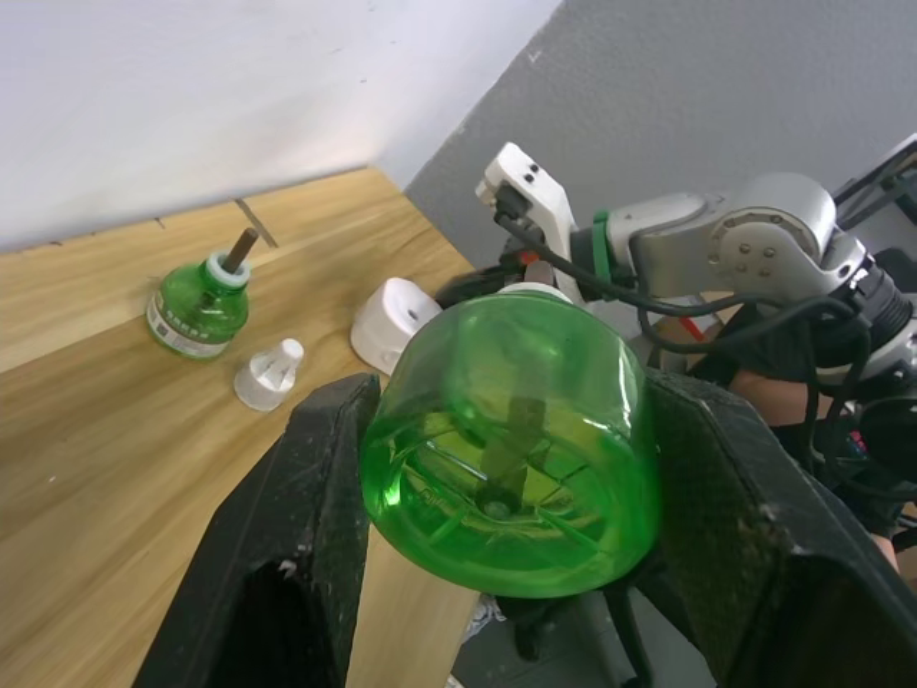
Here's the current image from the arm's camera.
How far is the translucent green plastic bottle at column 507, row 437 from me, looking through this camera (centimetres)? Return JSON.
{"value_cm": 8.0}
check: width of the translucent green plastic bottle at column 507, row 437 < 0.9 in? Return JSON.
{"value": false}
